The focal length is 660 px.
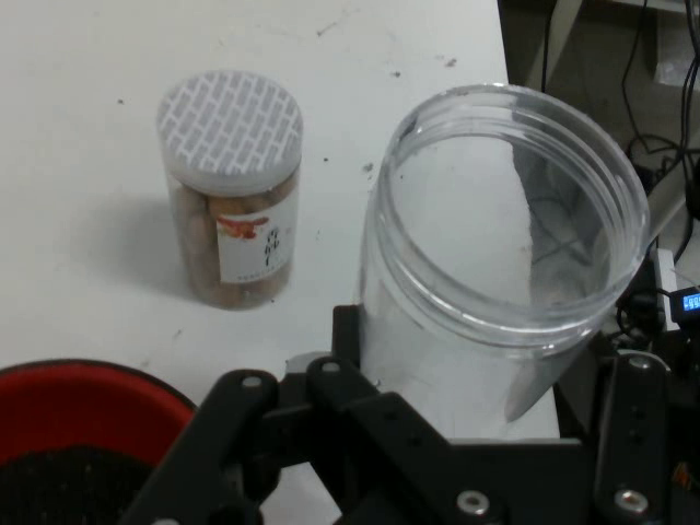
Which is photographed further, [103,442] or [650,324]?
[650,324]

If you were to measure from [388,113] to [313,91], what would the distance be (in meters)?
0.057

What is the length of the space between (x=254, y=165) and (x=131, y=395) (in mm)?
111

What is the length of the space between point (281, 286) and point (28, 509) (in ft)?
0.540

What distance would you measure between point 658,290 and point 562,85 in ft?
1.815

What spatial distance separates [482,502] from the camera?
9.3cm

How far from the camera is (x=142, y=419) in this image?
291 mm

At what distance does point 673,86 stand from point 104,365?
1.384m

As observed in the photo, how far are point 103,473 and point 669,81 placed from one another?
1.381m

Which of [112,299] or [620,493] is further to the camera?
[112,299]

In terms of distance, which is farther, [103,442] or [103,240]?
[103,240]

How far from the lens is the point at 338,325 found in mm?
177

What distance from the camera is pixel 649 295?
1005mm

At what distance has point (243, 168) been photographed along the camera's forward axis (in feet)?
0.919

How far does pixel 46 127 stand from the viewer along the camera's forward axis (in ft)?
1.422

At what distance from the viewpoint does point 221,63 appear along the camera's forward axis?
1.598ft

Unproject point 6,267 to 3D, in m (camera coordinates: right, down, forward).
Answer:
(-0.193, 0.003, 0.374)

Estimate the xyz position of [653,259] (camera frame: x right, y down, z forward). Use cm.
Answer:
(48.5, -0.3, 107.0)

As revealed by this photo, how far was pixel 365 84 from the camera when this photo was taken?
1.616ft

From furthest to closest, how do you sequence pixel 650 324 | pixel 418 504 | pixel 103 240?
pixel 650 324
pixel 103 240
pixel 418 504

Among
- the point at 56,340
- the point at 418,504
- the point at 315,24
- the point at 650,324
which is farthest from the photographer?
the point at 650,324

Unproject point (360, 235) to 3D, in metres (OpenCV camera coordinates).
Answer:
(0.006, -0.016, 0.415)

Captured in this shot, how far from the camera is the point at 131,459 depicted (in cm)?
30.5
